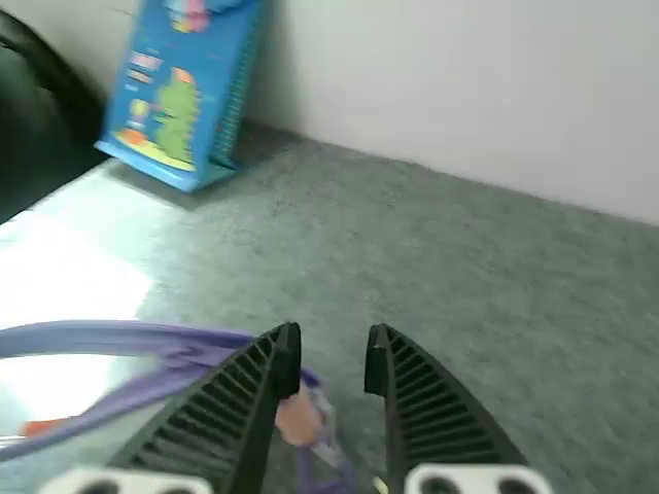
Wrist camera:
1. what depth is the point at (469,114) at
0.454 m
2. Which sits in front relative to the camera, the point at (480,67) or the blue printed box at pixel (180,93)?
the point at (480,67)
3. I want to know how far the blue printed box at pixel (180,93) is from the point at (6,401).
0.356 m
4. If you measured straight from the point at (150,31) to the point at (141,448) with a ruler, what would you get?
0.607 m
5. Depth order question: does the point at (630,234) come after the point at (150,31) going away from the camera? (Y/N)
N
6. What depth does the camera see the point at (6,401) at?
0.371 m
7. Is the point at (141,448) nearer to the point the photo was taken from than the point at (116,242)? (Y/N)
Y
